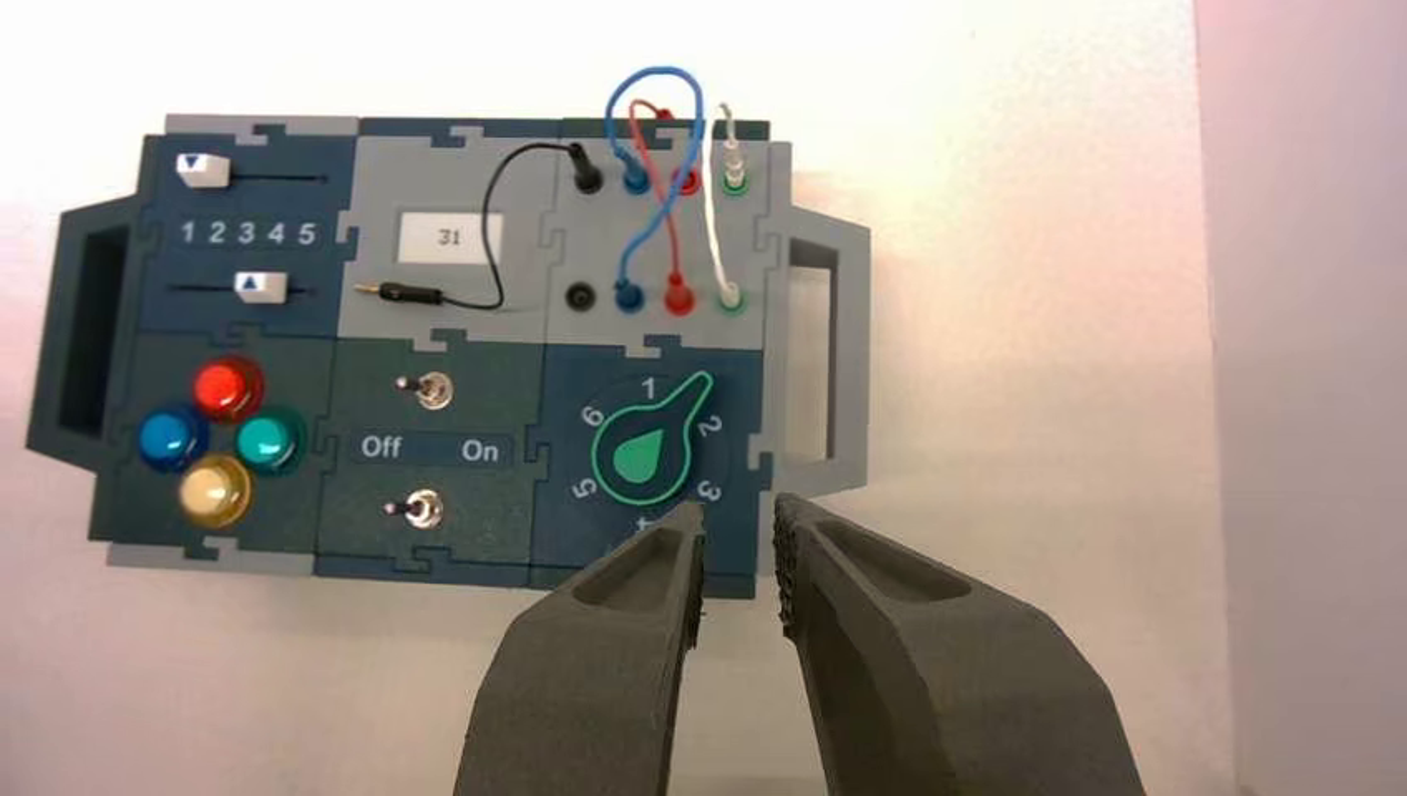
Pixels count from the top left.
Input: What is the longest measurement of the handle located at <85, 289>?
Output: Probably 12.6 centimetres.
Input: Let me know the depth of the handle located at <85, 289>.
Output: About 34.3 centimetres from the camera.
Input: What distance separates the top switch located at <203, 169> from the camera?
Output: Roughly 32.8 centimetres from the viewpoint.
